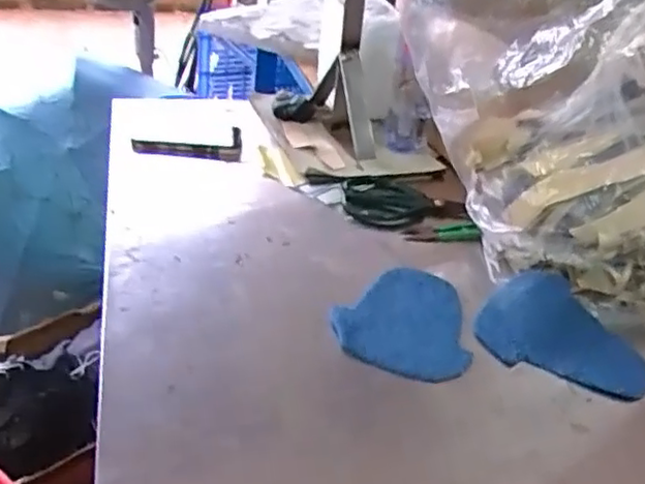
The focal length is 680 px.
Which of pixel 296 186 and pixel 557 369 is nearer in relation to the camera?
pixel 557 369

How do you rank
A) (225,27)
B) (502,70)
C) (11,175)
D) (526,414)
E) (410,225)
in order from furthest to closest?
1. (11,175)
2. (225,27)
3. (410,225)
4. (502,70)
5. (526,414)

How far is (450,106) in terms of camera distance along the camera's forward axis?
76.8cm

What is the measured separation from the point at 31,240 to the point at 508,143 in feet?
4.823

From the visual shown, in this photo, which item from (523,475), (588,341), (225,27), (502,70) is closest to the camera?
(523,475)

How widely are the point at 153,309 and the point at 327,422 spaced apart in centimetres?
20.9

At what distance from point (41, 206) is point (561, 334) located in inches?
58.75

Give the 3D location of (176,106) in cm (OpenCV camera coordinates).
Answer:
(-23.1, -21.4, 106.5)

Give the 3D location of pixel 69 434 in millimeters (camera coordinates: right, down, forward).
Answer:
(-497, 379, 1320)

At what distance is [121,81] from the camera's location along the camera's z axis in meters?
2.066

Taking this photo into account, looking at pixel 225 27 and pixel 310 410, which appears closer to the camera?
pixel 310 410

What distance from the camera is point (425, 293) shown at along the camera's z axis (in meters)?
0.692

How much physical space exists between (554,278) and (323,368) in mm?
264

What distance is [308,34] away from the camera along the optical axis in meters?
1.450

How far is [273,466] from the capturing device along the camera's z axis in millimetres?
495

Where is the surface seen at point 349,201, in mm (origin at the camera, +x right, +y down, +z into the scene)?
(35, -52, 870)

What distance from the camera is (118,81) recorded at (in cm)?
204.4

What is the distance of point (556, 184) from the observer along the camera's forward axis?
27.68 inches

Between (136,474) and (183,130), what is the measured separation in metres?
0.605

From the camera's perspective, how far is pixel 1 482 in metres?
1.120

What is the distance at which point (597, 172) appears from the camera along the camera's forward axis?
2.276 feet

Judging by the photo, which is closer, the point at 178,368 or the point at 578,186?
the point at 178,368

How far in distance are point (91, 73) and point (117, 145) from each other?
1.204m
